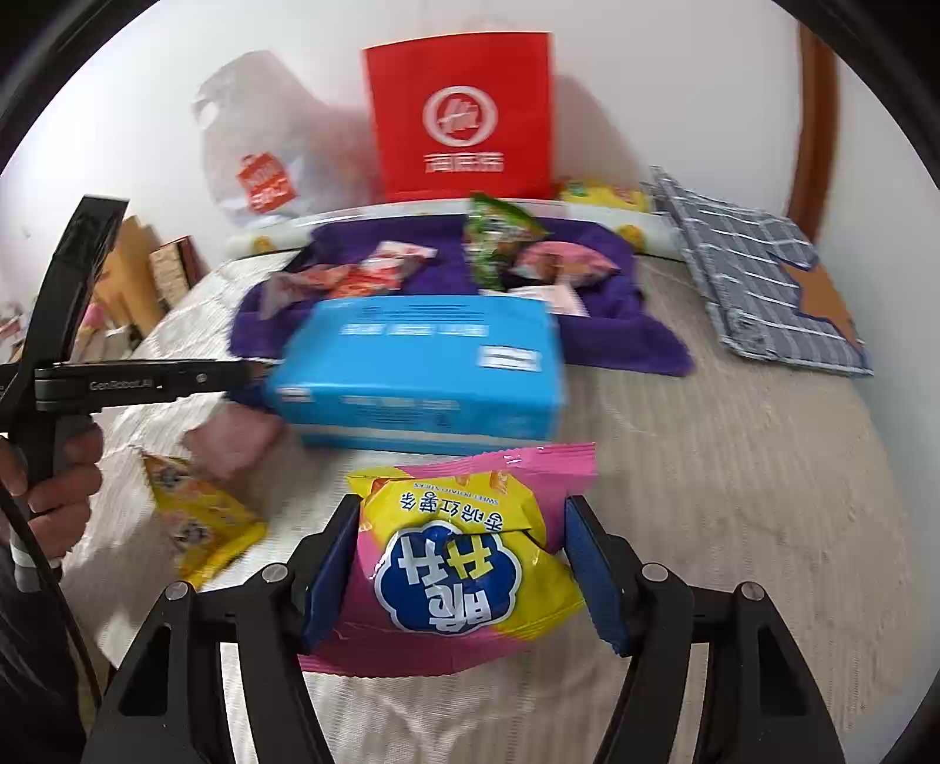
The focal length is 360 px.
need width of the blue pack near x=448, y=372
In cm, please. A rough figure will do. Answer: about 9 centimetres
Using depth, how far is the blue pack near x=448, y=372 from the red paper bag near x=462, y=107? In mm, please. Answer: about 376 millimetres
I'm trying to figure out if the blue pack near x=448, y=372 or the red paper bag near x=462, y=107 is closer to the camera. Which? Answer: the blue pack
